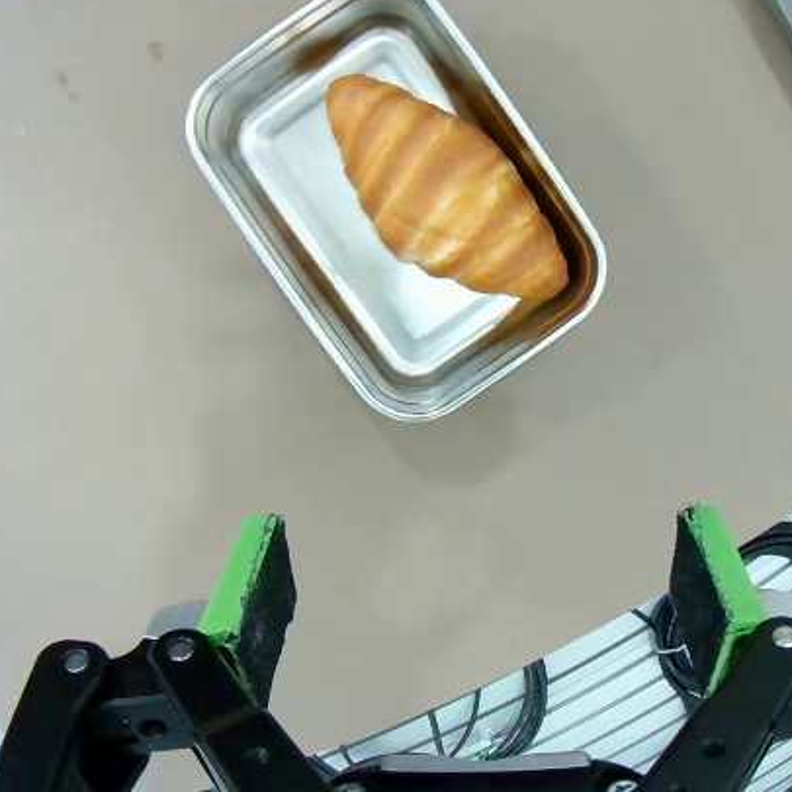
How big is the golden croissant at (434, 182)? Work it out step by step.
Physical span ≈ 12.3 cm
Edge pixels: (366, 77), (505, 292)
Span in the image = √((505 - 366)² + (292 - 77)²) = 256 px
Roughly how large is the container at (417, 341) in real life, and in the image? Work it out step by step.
Physical span ≈ 19.1 cm
Edge pixels: (277, 24), (515, 367)
Span in the image = √((515 - 277)² + (367 - 24)²) = 417 px
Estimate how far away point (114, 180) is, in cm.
34.5
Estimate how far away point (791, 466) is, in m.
0.388
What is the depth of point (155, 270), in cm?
35.4
